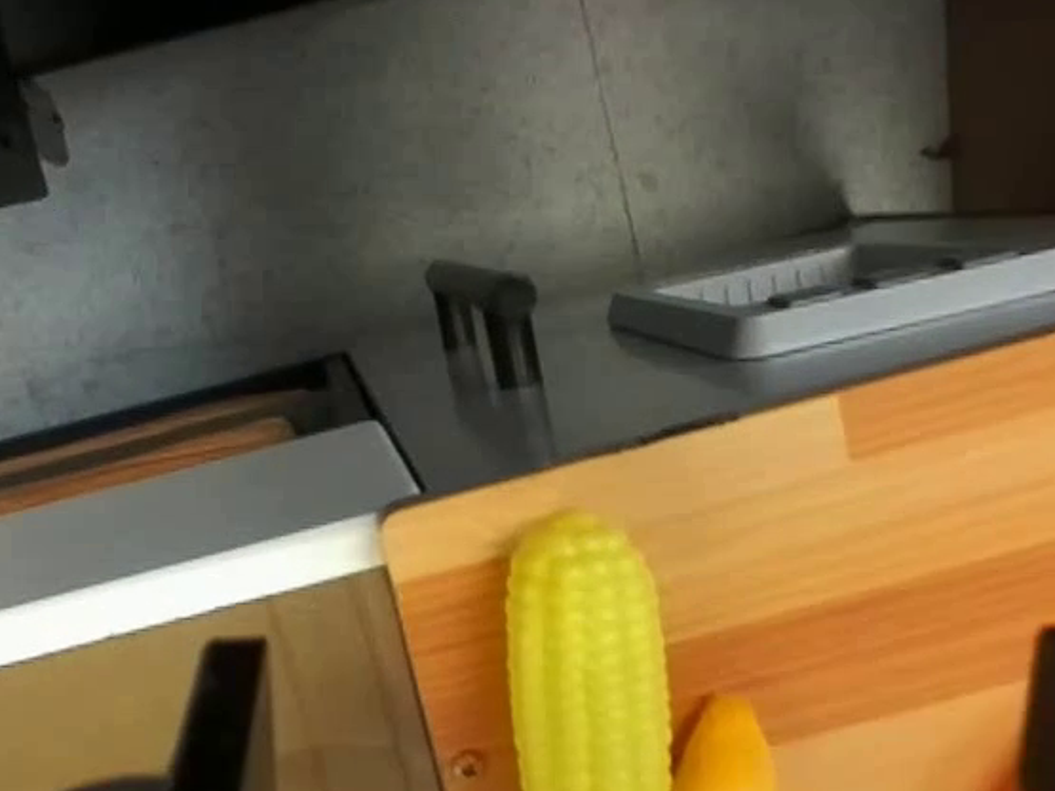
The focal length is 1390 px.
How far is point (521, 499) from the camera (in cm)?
31.4
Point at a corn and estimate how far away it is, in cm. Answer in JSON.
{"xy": [592, 702], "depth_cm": 28.8}
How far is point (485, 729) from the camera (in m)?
0.323
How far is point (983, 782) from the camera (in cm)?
34.0
